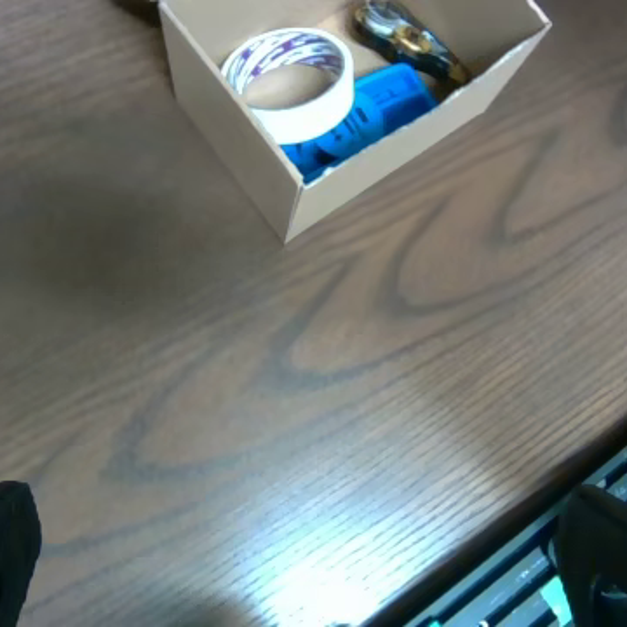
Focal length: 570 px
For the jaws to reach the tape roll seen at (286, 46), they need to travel 0.7 cm left, 6.7 cm up and 37.9 cm forward.
